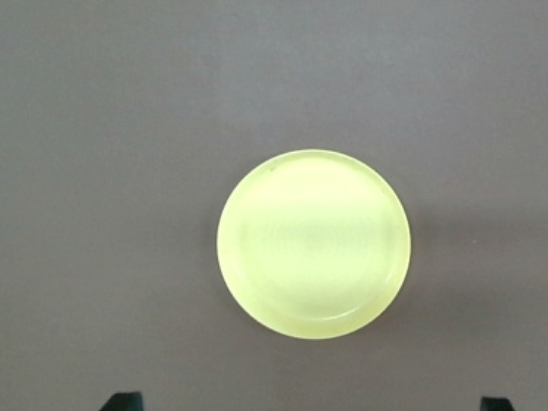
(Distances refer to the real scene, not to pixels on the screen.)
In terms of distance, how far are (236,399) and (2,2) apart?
17.72 inches

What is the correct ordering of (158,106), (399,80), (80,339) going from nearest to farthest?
(399,80)
(158,106)
(80,339)

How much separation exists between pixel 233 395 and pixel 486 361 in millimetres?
262

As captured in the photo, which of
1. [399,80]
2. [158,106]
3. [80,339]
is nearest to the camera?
[399,80]

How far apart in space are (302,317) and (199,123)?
0.706ft

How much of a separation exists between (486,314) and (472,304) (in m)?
0.019

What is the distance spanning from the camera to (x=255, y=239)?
56.8 centimetres

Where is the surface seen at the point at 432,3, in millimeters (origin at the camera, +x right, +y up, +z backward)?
(148, 190, -519)

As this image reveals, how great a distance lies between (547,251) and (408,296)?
0.145 meters

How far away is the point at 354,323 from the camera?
0.555m

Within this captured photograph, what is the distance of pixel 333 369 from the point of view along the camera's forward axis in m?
0.581

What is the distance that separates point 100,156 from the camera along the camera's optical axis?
583 millimetres

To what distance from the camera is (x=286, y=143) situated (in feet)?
1.826

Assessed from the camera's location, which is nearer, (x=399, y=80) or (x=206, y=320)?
(x=399, y=80)

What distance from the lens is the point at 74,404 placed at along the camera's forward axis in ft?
2.040

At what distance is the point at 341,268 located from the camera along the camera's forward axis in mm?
560

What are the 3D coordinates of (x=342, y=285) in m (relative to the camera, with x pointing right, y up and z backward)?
(0.068, -0.079, -0.561)

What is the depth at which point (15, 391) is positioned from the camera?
628 millimetres

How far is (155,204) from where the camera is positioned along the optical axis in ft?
1.910

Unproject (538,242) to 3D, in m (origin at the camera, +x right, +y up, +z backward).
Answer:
(0.261, -0.037, -0.534)

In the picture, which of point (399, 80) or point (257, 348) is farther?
point (257, 348)

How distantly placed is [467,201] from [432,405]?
21.5 centimetres

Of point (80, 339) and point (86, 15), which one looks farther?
point (80, 339)
